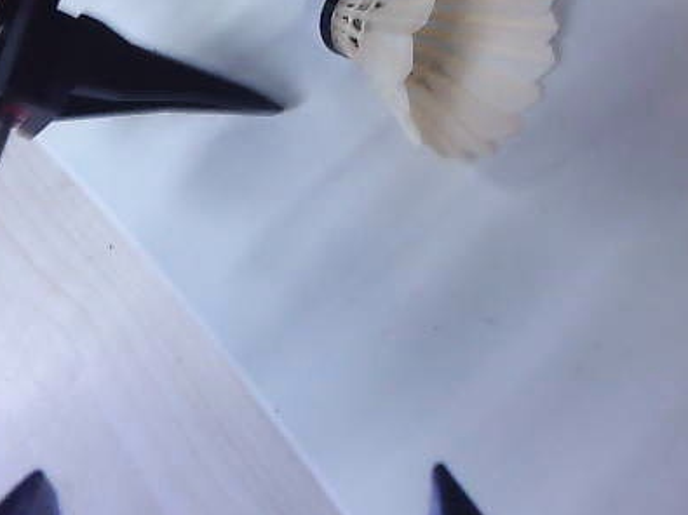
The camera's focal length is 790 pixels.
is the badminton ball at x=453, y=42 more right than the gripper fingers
Yes
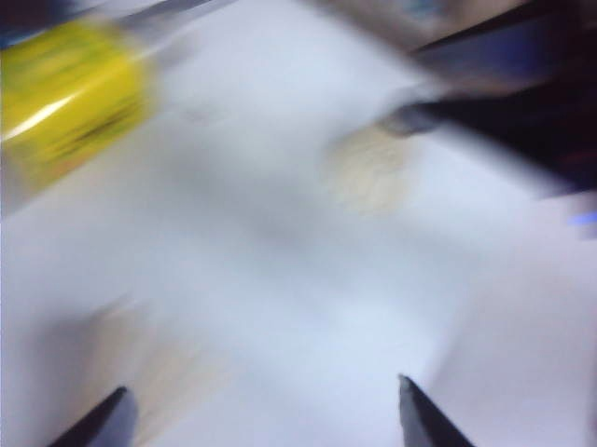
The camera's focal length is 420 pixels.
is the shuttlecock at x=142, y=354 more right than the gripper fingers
No
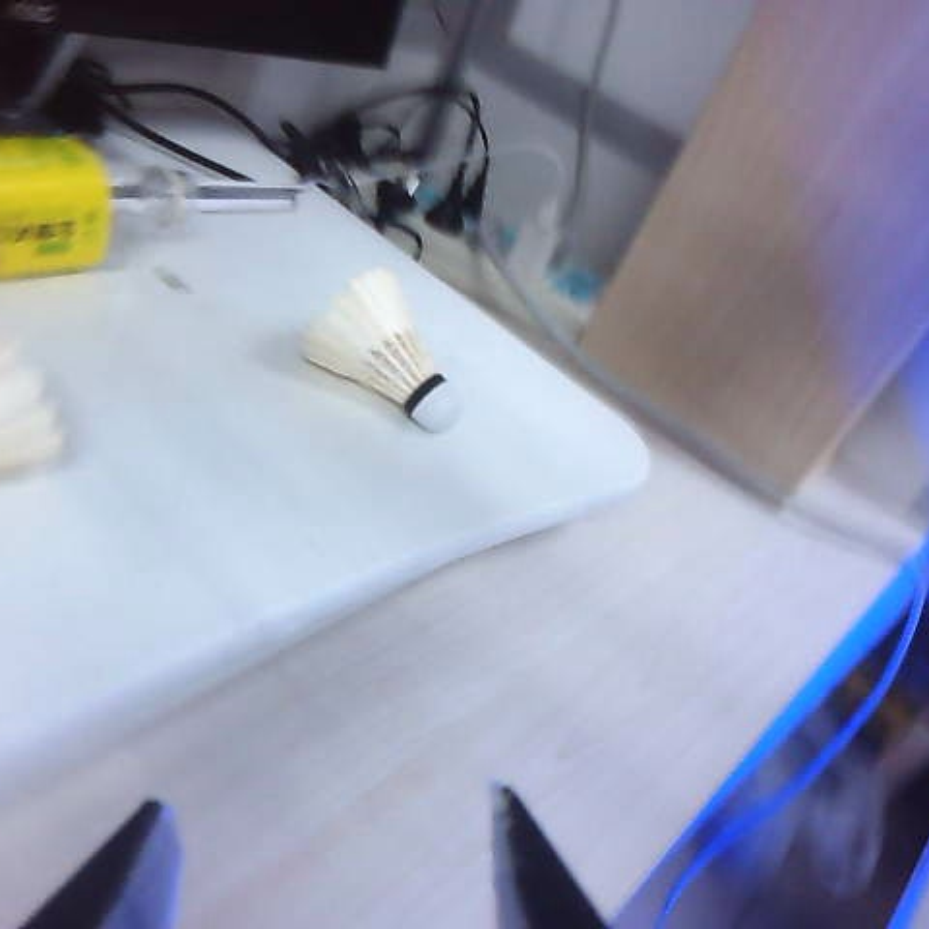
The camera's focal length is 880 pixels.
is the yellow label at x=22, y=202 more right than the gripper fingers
No
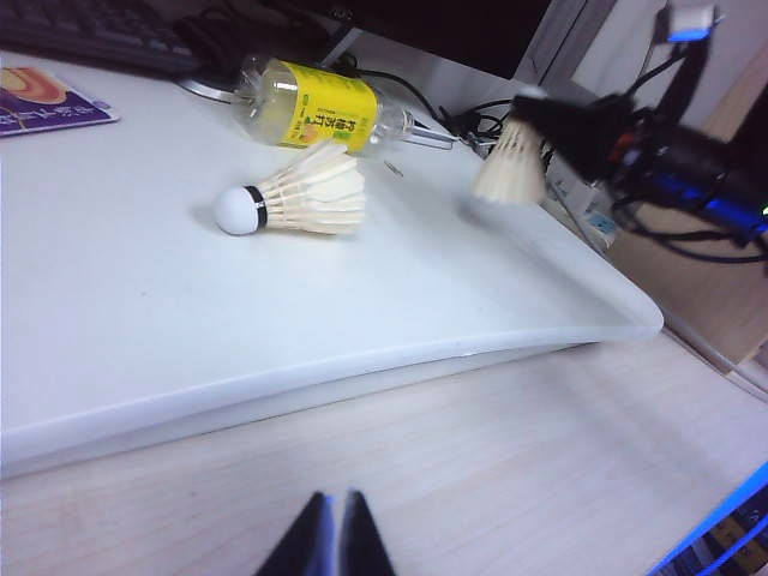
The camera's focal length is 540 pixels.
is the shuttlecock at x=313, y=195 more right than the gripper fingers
No
